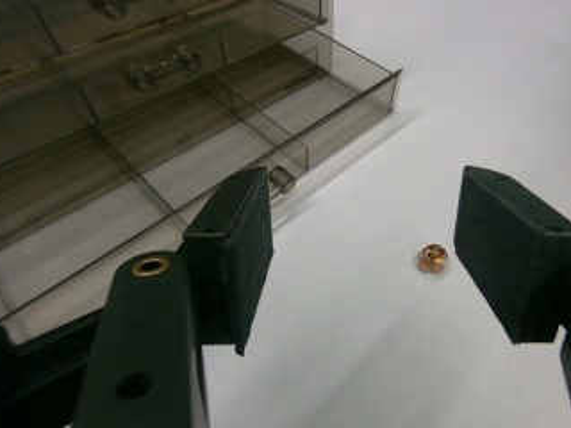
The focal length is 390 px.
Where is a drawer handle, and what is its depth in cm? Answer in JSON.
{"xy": [141, 75], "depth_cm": 18.0}
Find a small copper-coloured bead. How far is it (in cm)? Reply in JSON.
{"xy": [432, 254], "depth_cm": 17.6}
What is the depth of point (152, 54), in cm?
18.0
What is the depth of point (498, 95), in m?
0.27
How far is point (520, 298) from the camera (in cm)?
8.2
